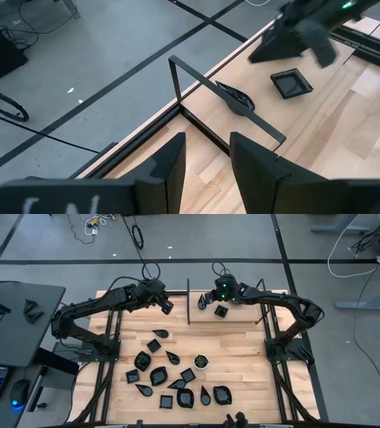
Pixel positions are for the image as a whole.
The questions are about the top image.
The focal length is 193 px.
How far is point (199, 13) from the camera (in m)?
2.077
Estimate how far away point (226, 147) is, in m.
0.395
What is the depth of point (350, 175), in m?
0.357
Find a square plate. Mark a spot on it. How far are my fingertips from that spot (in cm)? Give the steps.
Where the fingertips would meet: at (209, 142), depth ≈ 11.0 cm
Square plate: at (291, 83), depth ≈ 40.4 cm
Forward = object depth − fingertip depth = 40.4 − 11.0 = 29.4 cm
Right of the fingertips ≈ 20.2 cm
Down from the fingertips ≈ -7.3 cm
Distance = √(forward² + right² + down²) = √(29.4² + 20.2² + (-7.3)²) = 36.4 cm
